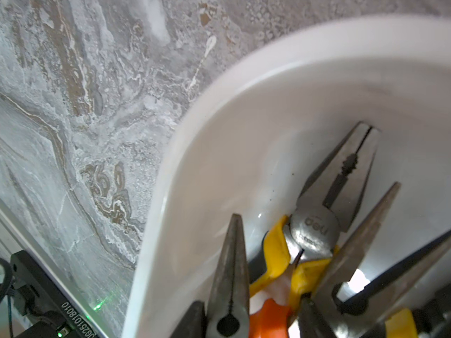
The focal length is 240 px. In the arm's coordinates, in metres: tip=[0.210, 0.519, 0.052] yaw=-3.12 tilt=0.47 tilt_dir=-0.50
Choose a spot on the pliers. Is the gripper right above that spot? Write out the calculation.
Pliers: at (299, 242)
Spot straight below the gripper: (256, 315)
Offset right in the picture ≈ 0.013 m
Offset up in the picture ≈ 0.025 m
Picture right, in the arm's axes = (cos(yaw), sin(yaw)) = (cos(-3.12), sin(-3.12)) = (-1.000, -0.022)
Picture up, in the arm's axes = (-sin(yaw), cos(yaw)) = (0.022, -1.000)
Move = offset right × picture right + offset up × picture up = 0.013 × (-1.000, -0.022) + 0.025 × (0.022, -1.000) = (-0.012, -0.025) m
Target = tip + move = (0.210, 0.519) + (-0.012, -0.025) = (0.198, 0.494) m
Distance to move = √((-0.012)² + (-0.025)²) = 0.028 m
Lined up (within 0.02 m)? 0.028 ≥ 0.02, so no
